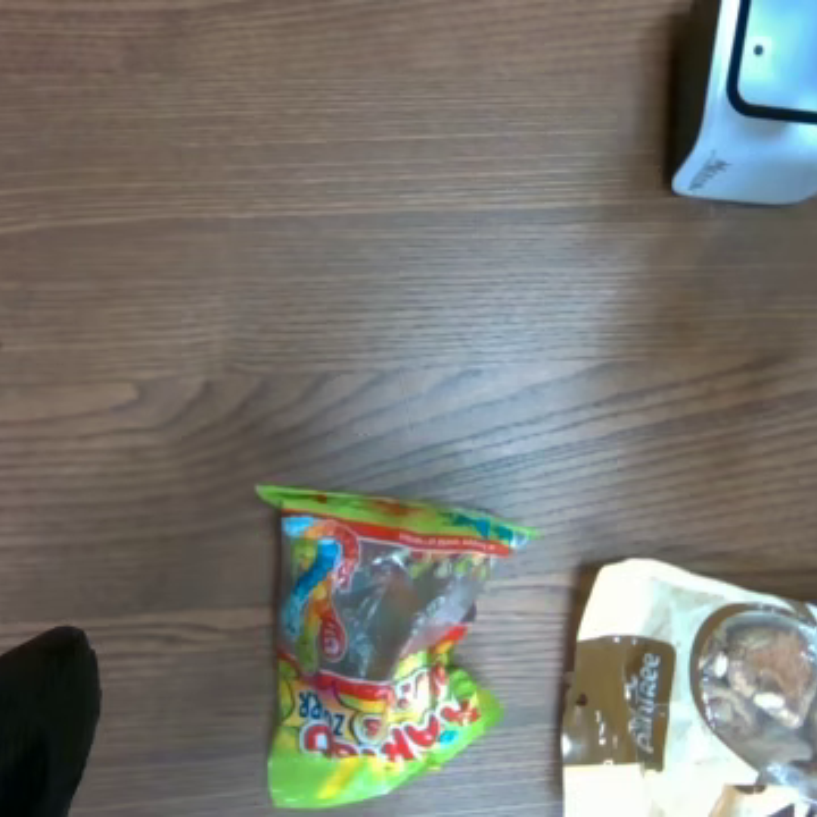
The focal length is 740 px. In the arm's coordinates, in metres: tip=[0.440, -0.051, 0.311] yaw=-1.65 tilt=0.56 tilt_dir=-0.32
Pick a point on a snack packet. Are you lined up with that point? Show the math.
Snack packet: at (389, 559)
Spot straight below the gripper: (390, 520)
Error right in the image ≈ -0.001 m
Error up in the image ≈ -0.018 m
Image right, in the arm's axes = (cos(yaw), sin(yaw)) = (cos(-1.65), sin(-1.65)) = (-0.079, -0.997)
Image up, in the arm's axes = (-sin(yaw), cos(yaw)) = (0.997, -0.079)
Move = error right * image right + error up * image up = -0.001 * (-0.079, -0.997) + (-0.018) * (0.997, -0.079) = (-0.018, 0.002) m
Goal = tip + move = (0.440, -0.051) + (-0.018, 0.002) = (0.422, -0.049) m
Length of the move = sqrt((-0.018)^2 + 0.002^2) = 0.018 m
Lined up (within 0.02 m)? 0.018 < 0.02, so yes
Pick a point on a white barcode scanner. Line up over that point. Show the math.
White barcode scanner: at (768, 116)
Spot straight below the gripper: (390, 520)
Error right in the image ≈ 0.190 m
Error up in the image ≈ 0.211 m
Image right, in the arm's axes = (cos(yaw), sin(yaw)) = (cos(-1.65), sin(-1.65)) = (-0.079, -0.997)
Image up, in the arm's axes = (-sin(yaw), cos(yaw)) = (0.997, -0.079)
Move = error right * image right + error up * image up = 0.190 * (-0.079, -0.997) + 0.211 * (0.997, -0.079) = (0.195, -0.206) m
Goal = tip + move = (0.440, -0.051) + (0.195, -0.206) = (0.635, -0.257) m
Length of the move = sqrt(0.195^2 + (-0.206)^2) = 0.284 m
Lined up before the move (within 0.02 m)? 0.284 >= 0.02, so no
